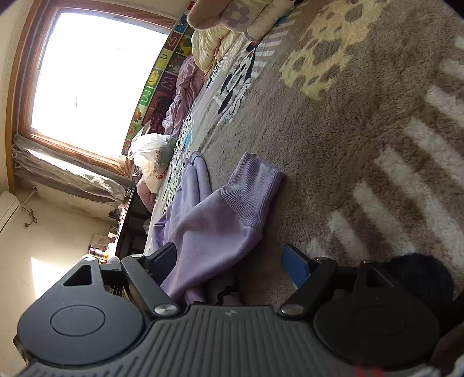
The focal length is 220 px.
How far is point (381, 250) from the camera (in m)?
0.084
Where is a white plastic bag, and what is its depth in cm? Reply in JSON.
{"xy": [150, 151], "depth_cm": 118.2}
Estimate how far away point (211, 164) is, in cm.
38.5
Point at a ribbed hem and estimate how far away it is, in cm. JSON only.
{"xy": [248, 192], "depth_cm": 17.2}
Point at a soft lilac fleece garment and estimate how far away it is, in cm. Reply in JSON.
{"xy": [215, 229], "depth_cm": 18.2}
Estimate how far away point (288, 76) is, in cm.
21.4
